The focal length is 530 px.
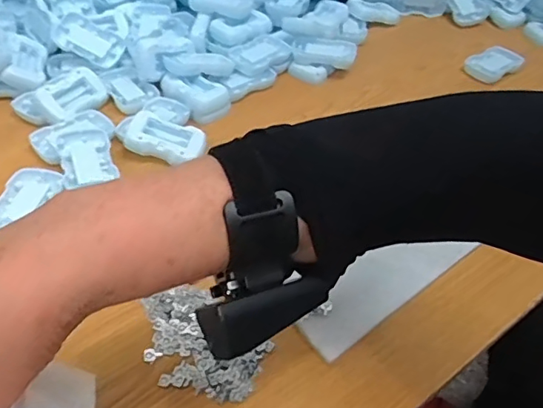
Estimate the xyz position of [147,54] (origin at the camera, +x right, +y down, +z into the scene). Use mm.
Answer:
(-159, -192, 675)

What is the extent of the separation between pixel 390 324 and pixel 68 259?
31.8cm

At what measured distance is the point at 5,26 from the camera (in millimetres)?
743

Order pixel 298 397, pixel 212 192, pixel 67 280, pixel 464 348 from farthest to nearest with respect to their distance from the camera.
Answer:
pixel 464 348, pixel 298 397, pixel 212 192, pixel 67 280

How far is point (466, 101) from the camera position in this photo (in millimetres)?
313

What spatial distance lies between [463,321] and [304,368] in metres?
0.160

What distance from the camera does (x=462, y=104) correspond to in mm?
313

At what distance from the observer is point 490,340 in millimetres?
471

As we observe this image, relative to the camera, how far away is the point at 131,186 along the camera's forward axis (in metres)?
0.246

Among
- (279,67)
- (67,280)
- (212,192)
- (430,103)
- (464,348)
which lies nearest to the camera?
(67,280)

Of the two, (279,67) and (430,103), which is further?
(279,67)

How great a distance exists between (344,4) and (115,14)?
35.3cm

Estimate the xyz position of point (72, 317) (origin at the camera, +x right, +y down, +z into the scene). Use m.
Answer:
(-0.086, 0.049, 0.227)

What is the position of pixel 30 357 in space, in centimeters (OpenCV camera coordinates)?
(-10.2, 6.5, 22.3)

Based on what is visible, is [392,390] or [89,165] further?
[89,165]

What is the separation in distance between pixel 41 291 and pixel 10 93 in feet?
1.769

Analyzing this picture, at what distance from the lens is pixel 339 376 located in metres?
0.424

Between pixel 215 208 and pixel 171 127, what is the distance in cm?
38.8

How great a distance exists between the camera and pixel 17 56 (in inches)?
26.32

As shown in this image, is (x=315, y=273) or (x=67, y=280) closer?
(x=67, y=280)

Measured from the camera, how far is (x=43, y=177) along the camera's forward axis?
1.819 ft

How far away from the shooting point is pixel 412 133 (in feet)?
1.040

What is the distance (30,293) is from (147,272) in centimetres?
4.8
